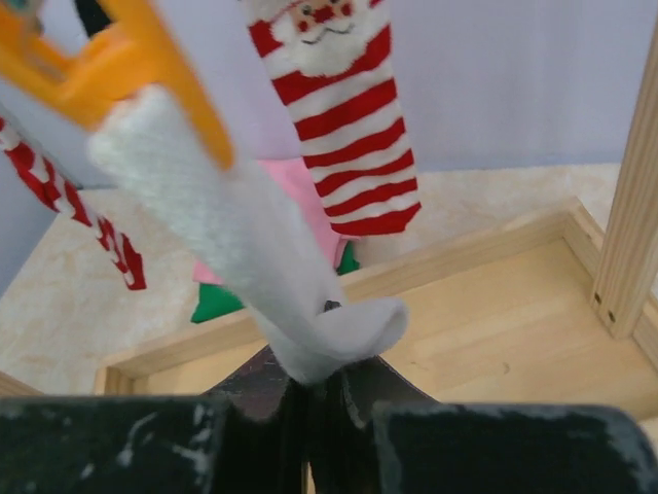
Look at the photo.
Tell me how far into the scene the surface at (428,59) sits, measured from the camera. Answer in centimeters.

51.0cm

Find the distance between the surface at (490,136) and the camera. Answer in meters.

0.568m

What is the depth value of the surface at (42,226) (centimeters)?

83.4cm

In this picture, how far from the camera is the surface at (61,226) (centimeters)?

78.7cm

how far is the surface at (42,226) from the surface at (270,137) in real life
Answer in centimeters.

49.9cm

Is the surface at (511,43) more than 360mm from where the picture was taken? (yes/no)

yes

